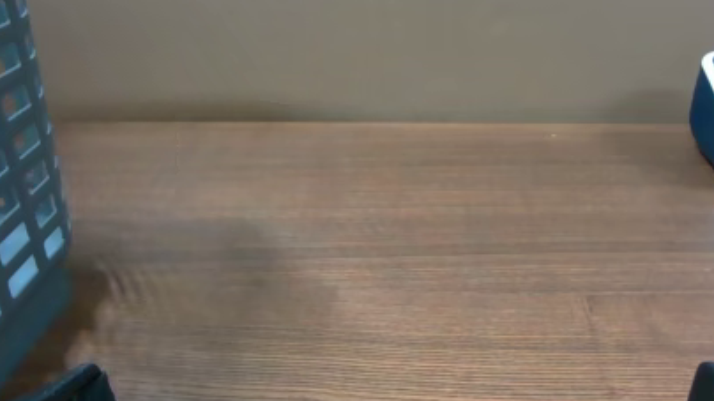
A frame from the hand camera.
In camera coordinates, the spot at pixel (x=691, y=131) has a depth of 20.7 in.
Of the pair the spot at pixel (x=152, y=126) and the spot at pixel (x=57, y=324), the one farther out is the spot at pixel (x=152, y=126).
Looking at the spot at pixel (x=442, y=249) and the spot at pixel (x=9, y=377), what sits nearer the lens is the spot at pixel (x=9, y=377).
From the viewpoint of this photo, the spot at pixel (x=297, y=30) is 23.9 in away.
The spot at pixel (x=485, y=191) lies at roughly 19.0 in from the camera.
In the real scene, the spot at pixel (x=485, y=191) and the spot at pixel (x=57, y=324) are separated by 12.9 in, point to point.
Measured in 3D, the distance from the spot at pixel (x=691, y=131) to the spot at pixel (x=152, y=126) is 22.0 in.
